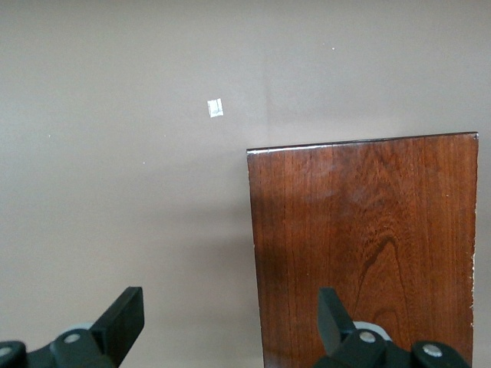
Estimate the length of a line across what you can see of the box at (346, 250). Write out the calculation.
Actual size ≈ 25.4 cm
Edge pixels: (255, 252), (473, 248)
Apparent size = √((473 - 255)² + (252 - 248)²) = 218 px
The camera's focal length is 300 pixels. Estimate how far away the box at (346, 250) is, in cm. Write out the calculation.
Depth = focal length × actual size / apparent size = 300 × 25.4 / 218 = 35.0 cm
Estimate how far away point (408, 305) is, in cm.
35.6
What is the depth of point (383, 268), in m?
0.35
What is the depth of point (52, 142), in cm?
55.0
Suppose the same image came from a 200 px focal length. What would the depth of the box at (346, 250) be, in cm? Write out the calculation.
Depth = focal length × actual size / apparent size = 200 × 25.4 / 218 = 23.3 cm
